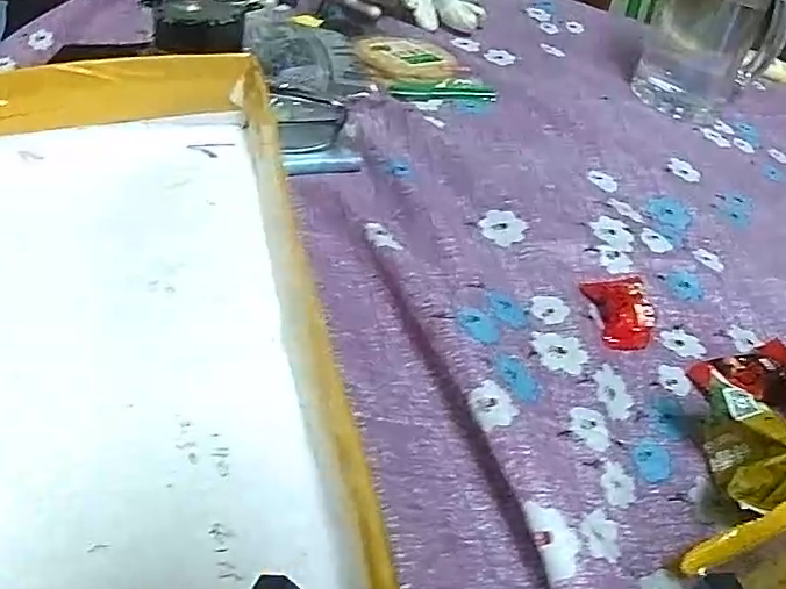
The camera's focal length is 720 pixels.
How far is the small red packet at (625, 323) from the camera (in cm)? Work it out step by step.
True span ≈ 3.4 cm
Edge pixels: (609, 279), (636, 350)
Apparent span = √((636 - 609)² + (350 - 279)²) = 76 px
Distance = focal length × true span / apparent span = 720 × 3.4 / 76 = 32.2 cm
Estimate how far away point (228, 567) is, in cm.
19.6
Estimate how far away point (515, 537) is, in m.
0.228
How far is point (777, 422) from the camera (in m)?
0.253
